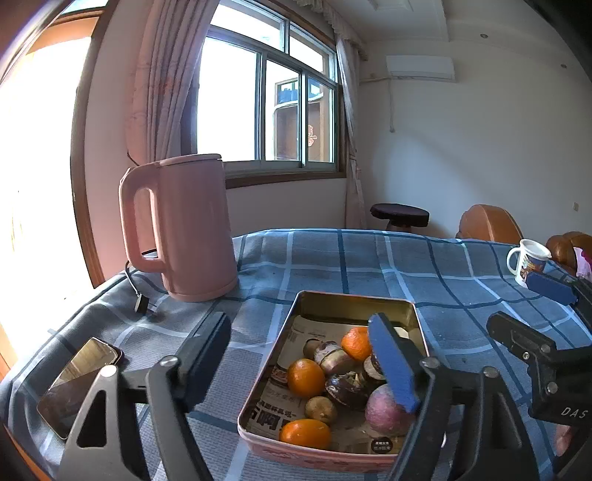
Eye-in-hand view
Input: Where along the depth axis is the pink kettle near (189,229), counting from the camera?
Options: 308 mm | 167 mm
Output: 308 mm
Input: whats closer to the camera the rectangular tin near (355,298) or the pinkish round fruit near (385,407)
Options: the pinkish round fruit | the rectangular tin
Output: the pinkish round fruit
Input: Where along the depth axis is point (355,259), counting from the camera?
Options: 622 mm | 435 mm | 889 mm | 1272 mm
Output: 435 mm
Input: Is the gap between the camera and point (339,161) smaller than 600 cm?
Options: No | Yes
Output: Yes
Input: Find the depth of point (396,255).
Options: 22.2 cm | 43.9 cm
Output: 43.9 cm
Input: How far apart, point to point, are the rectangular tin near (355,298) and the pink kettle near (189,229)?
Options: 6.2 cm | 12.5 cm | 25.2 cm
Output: 25.2 cm
